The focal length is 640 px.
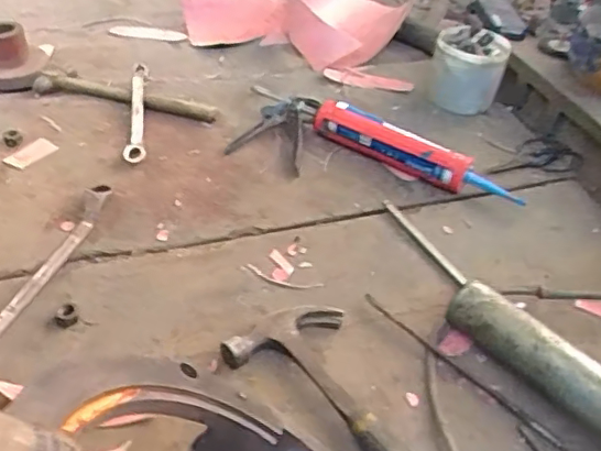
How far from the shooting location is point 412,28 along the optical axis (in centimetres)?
130.1

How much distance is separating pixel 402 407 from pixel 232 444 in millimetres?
222

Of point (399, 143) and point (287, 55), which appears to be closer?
point (399, 143)

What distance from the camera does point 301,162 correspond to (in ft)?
3.024

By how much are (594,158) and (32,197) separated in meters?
0.841

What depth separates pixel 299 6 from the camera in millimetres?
1253

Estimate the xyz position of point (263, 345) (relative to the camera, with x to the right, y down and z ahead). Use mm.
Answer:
(-39, 127, 674)

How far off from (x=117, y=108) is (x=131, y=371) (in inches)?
25.34

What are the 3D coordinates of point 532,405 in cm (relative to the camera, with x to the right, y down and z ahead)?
(23.8, 18.5, 65.3)

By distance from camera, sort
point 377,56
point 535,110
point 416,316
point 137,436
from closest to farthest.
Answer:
point 137,436 < point 416,316 < point 535,110 < point 377,56

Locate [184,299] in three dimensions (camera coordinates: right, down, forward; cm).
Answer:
(-13.3, 8.5, 73.1)

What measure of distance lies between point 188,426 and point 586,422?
1.275ft

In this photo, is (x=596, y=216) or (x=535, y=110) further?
(x=535, y=110)

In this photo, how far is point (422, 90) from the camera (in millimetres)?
1132

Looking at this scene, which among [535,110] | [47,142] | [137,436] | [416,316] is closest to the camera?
[137,436]

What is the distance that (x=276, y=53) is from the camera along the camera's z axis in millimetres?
1227

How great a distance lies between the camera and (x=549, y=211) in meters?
0.913

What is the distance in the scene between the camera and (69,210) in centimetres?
80.5

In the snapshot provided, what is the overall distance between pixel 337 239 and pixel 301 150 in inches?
7.61

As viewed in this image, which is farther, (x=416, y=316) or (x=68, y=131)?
(x=68, y=131)

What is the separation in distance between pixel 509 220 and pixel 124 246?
1.712 feet

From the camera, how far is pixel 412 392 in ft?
2.176

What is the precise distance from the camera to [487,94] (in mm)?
1068
